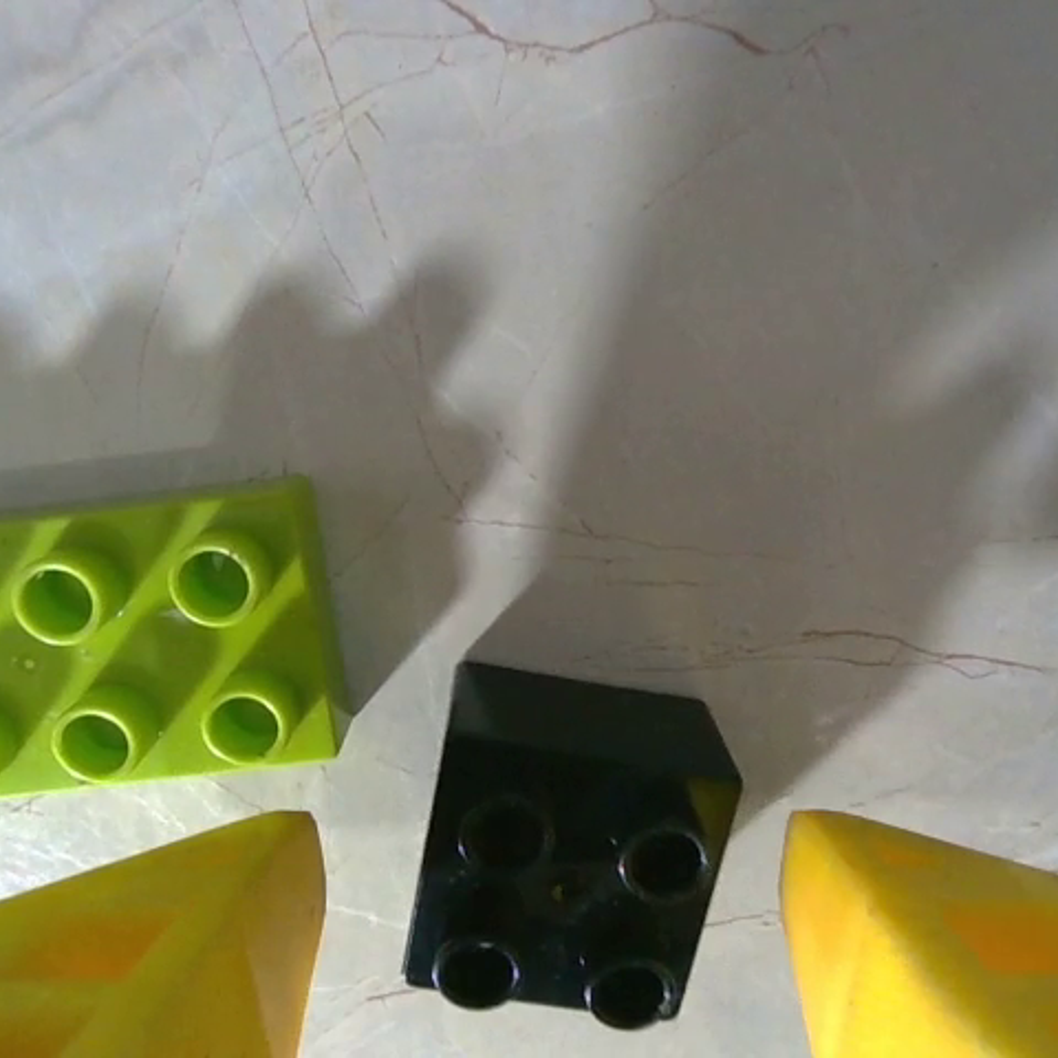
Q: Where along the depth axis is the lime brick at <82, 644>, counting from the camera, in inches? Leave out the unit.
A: 3.6
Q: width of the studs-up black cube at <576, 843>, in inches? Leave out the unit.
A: 1.2
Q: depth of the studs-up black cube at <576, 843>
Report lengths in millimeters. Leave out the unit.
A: 90
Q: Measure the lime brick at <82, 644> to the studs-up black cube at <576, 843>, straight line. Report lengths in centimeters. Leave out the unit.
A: 5.6
